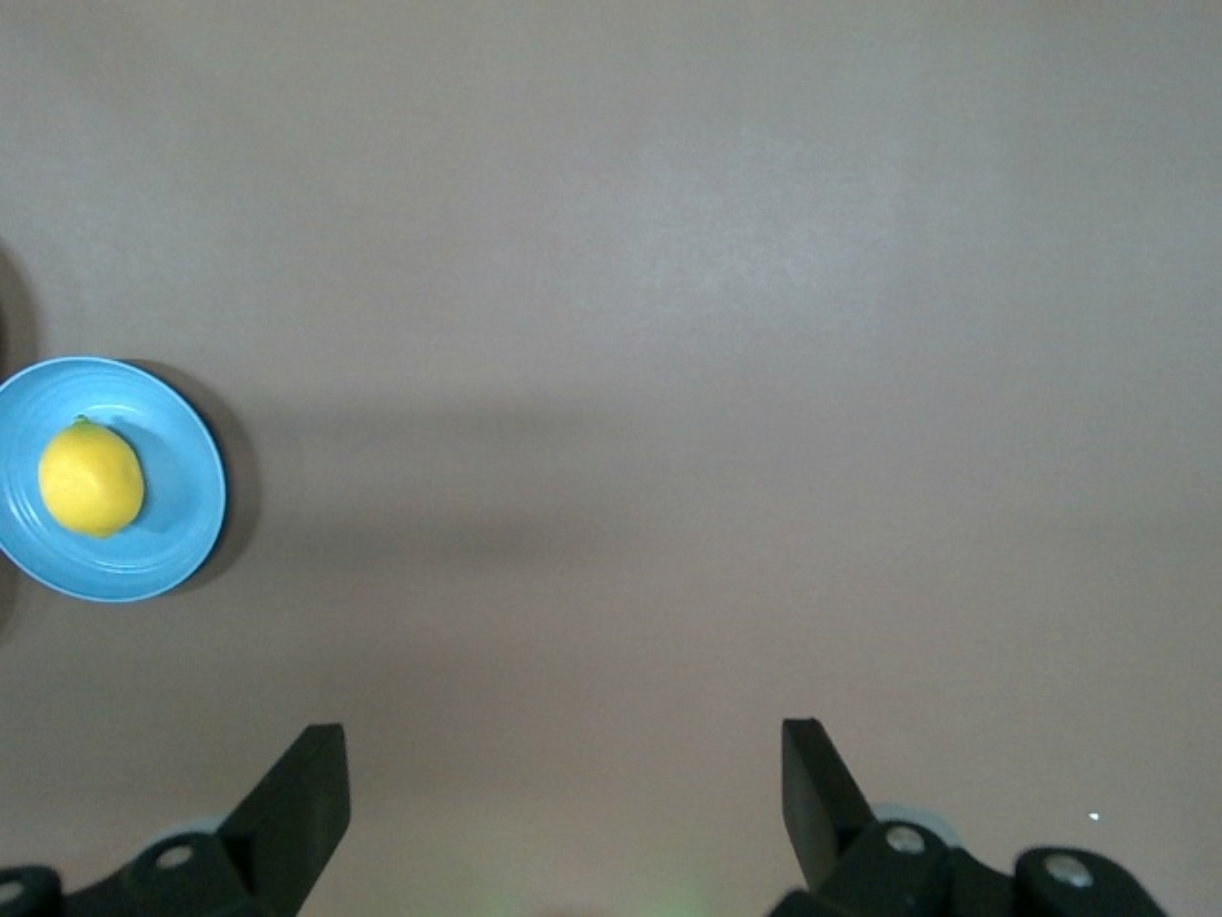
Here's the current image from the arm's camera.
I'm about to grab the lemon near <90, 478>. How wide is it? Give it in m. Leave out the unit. 0.076
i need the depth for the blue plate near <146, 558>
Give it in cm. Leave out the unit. 59.4
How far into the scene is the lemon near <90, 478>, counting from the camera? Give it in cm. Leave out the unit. 53.3
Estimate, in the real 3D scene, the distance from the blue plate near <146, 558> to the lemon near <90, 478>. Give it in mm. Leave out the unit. 91
